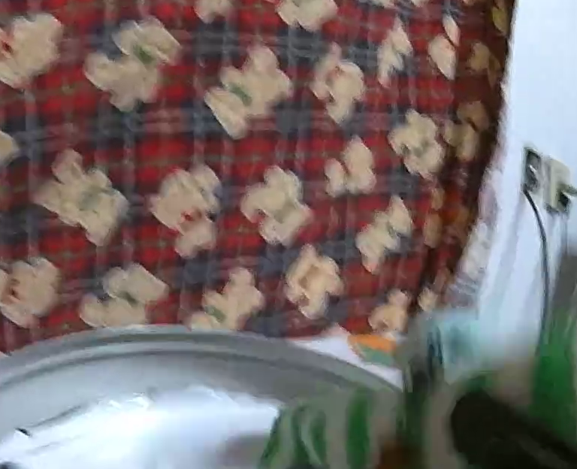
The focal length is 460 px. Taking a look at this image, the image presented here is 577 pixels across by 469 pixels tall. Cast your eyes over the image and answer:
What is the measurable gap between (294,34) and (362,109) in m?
0.113

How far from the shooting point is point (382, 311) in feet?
1.832

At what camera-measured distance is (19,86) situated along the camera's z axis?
285 millimetres

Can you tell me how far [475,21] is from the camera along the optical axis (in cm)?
52.6

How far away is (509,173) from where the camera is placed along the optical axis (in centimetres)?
66.8

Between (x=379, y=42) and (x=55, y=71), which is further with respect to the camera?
(x=379, y=42)

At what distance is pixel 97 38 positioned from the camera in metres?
0.308

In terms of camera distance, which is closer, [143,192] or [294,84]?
[143,192]

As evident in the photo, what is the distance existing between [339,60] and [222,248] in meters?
0.224

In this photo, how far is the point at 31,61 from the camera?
28.6cm

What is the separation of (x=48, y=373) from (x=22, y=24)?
0.257 metres

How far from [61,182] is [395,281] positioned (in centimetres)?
39.3

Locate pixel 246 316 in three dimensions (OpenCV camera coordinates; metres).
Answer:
(-0.042, 0.083, 0.461)

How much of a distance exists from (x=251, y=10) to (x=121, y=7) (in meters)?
0.113

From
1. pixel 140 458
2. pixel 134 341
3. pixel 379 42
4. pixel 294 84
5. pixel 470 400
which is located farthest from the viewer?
pixel 379 42

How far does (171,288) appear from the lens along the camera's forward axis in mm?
406

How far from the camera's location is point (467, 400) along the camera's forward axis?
0.117 metres

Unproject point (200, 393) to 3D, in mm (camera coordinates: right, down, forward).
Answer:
(-60, 111, 304)

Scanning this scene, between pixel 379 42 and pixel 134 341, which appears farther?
pixel 379 42

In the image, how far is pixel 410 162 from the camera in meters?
0.528

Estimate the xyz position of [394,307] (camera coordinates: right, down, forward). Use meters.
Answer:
(0.135, 0.084, 0.566)

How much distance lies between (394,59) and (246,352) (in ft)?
1.233

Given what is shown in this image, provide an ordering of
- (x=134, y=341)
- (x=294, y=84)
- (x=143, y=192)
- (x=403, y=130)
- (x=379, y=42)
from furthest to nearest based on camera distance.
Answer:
(x=403, y=130) → (x=379, y=42) → (x=294, y=84) → (x=143, y=192) → (x=134, y=341)
